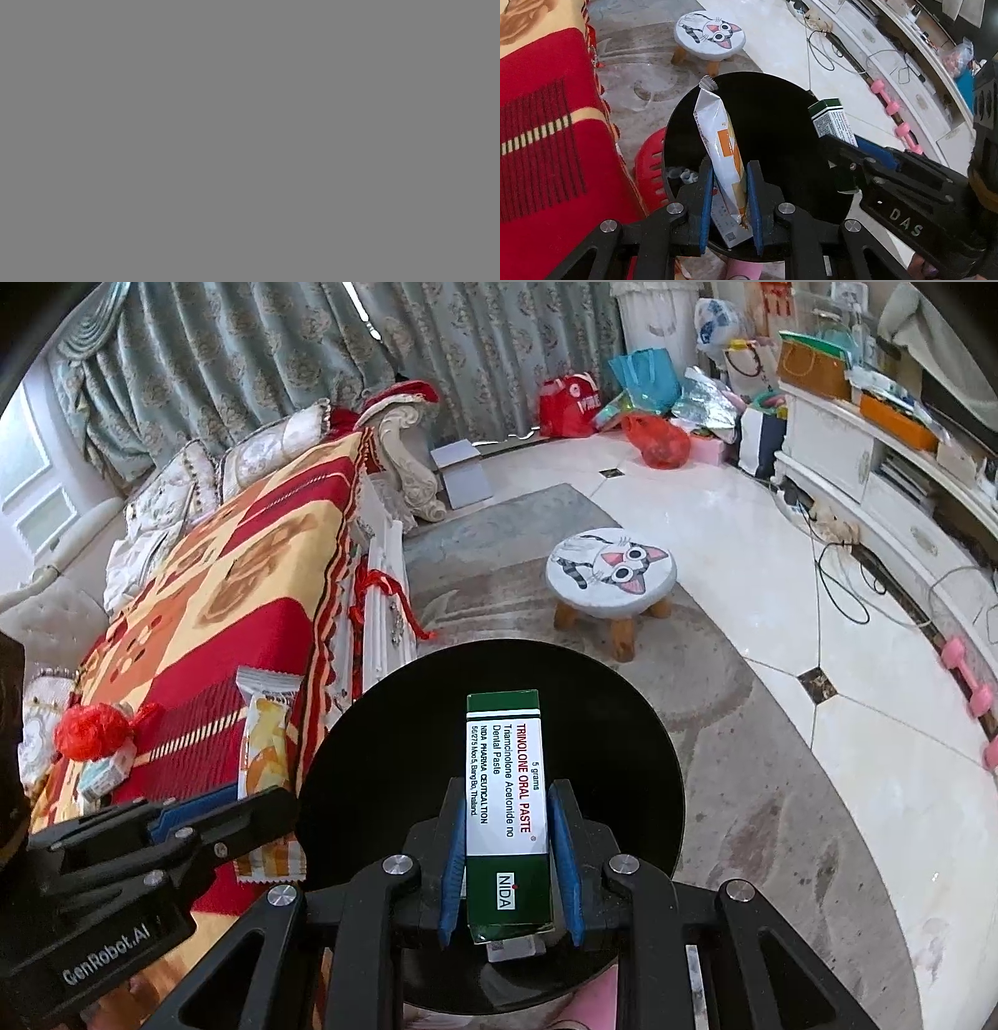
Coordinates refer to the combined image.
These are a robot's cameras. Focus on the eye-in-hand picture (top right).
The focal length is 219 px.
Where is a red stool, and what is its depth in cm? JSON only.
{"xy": [650, 163], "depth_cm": 40.7}
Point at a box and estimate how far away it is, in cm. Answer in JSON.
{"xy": [832, 119], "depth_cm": 15.5}
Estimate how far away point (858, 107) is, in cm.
103.1
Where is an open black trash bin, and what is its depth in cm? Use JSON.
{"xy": [781, 110], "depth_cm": 27.3}
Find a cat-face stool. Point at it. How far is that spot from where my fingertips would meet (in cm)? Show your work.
Where the fingertips would meet: pixel (728, 172), depth ≈ 13.1 cm
Cat-face stool: pixel (708, 33), depth ≈ 74.3 cm
Ahead = object depth − fingertip depth = 74.3 − 13.1 = 61.2 cm
Right of the fingertips ≈ -7.1 cm
Down from the fingertips ≈ -33.0 cm
Distance = √(ahead² + right² + down²) = √(61.2² + (-7.1)² + (-33.0)²) = 69.9 cm
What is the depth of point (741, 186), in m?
0.105
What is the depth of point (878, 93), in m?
1.145
